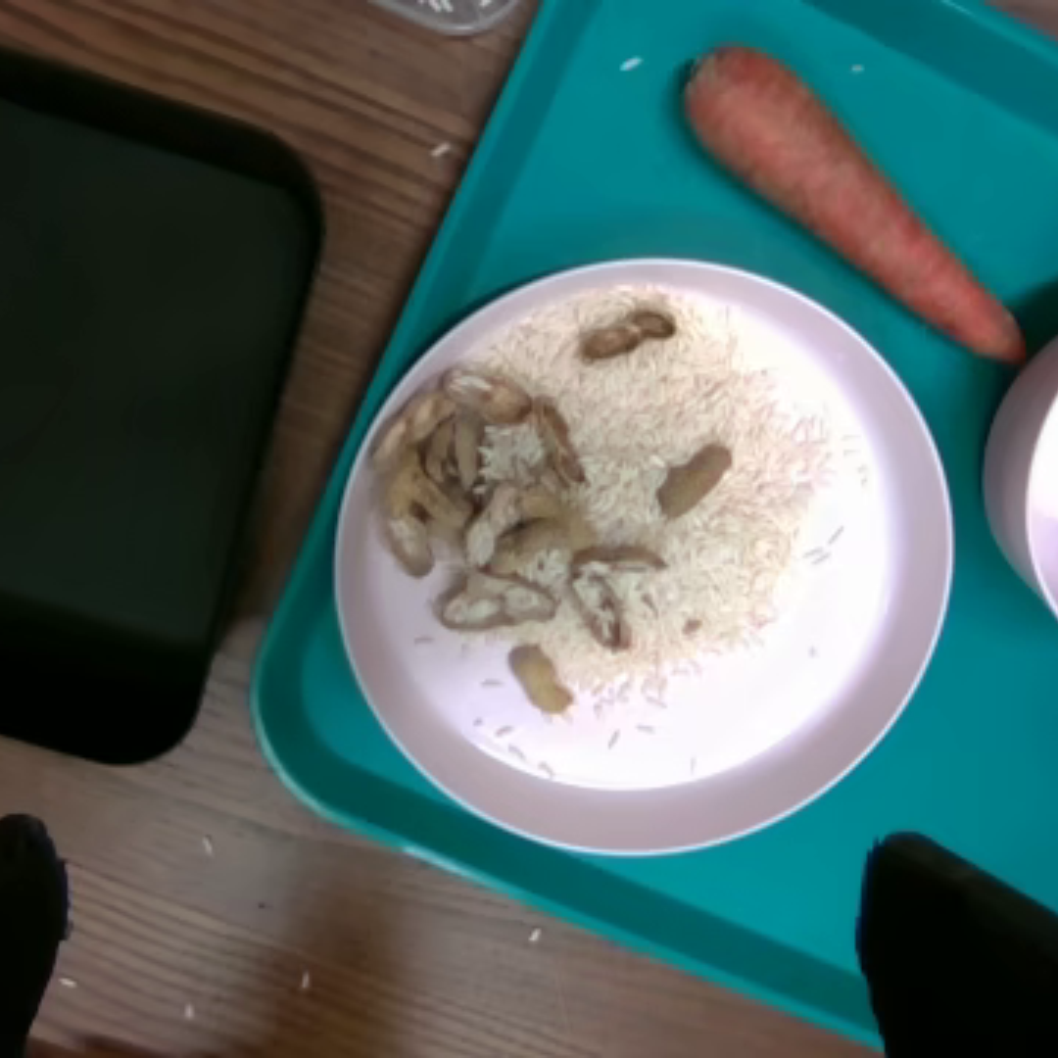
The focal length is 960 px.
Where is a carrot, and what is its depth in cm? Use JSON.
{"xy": [765, 127], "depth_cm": 25.5}
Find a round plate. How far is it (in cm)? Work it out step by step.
Location: (659, 777)
Edge pixels: (336, 556), (950, 556)
Span in pixels = 950 − 336 = 614 px
Real span ≈ 18.6 cm
Distance = focal length × real span / span in pixels = 960 × 18.6 / 614 = 29.1 cm
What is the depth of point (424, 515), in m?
0.289
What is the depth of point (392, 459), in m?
0.283
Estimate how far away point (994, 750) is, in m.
0.323
